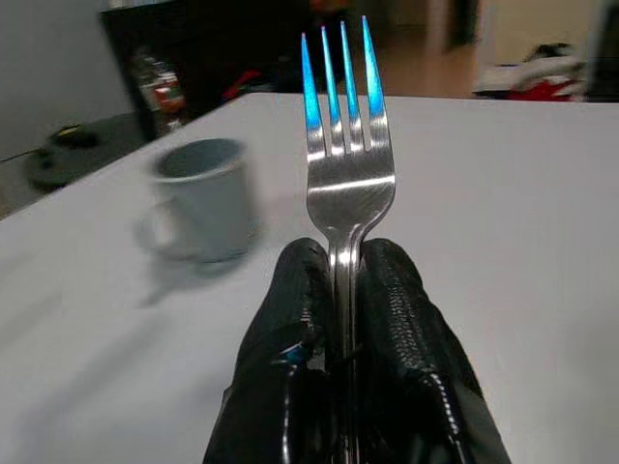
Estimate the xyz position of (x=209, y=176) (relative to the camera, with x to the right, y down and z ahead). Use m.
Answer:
(-0.070, -0.038, 0.280)

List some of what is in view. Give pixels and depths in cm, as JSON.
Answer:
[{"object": "fork", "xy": [339, 144], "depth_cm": 12.1}]

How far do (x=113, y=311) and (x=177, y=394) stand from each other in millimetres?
103

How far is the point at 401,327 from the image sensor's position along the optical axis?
63 mm

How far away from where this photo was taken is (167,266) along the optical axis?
1.118 ft

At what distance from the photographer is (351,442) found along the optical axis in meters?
0.070

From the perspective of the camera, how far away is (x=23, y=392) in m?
0.255

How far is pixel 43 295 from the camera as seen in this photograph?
1.087 feet

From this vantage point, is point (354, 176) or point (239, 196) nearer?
point (354, 176)

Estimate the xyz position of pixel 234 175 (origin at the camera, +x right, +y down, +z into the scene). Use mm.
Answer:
(-54, -40, 288)

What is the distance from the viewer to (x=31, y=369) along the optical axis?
0.269 meters

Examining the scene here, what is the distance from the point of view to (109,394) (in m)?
0.246

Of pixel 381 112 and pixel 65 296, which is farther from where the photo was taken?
pixel 65 296

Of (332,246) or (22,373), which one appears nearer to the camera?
(332,246)

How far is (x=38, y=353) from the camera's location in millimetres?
280

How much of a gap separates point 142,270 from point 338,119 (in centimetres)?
27.7

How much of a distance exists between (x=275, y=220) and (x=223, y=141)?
0.087 metres

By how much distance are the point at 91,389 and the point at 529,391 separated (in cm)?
26.1
